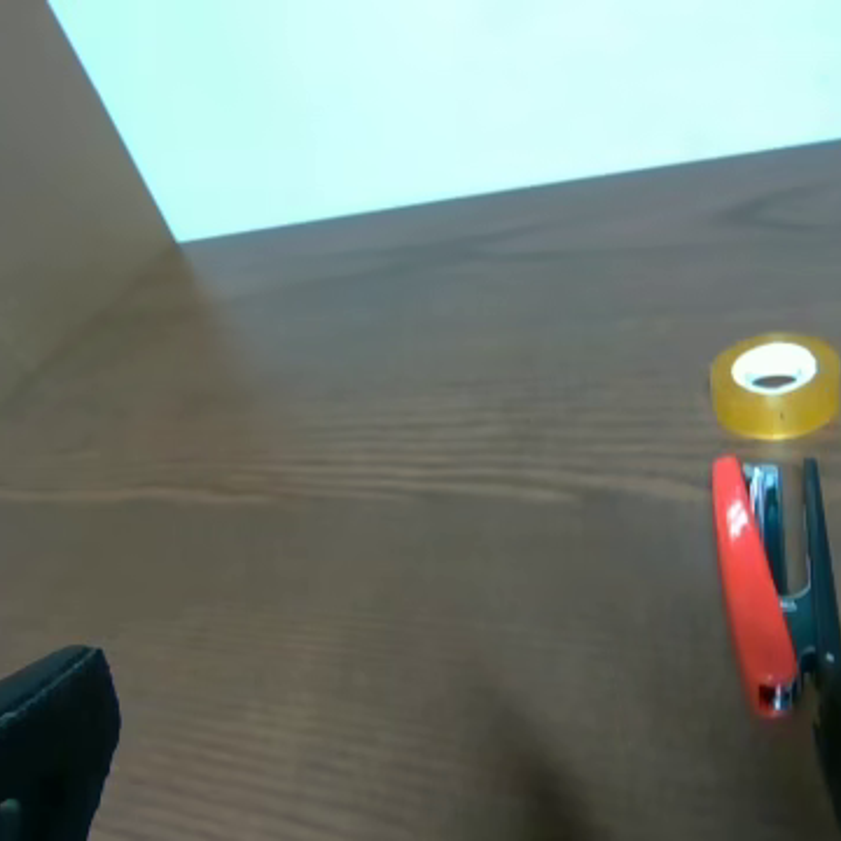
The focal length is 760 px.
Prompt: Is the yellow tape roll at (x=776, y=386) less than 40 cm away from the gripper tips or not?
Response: yes

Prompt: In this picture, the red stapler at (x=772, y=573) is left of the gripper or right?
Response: Relative to the end effector, the red stapler at (x=772, y=573) falls on the right.

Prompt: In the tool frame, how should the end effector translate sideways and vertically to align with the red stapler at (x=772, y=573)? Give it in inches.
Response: To line the gripper up with the red stapler at (x=772, y=573) in its own frame, it should move 4 in right and 4 in down.

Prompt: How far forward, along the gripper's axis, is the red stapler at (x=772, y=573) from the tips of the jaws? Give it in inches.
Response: The approach depth from the fingertips to the red stapler at (x=772, y=573) is about 6 in.

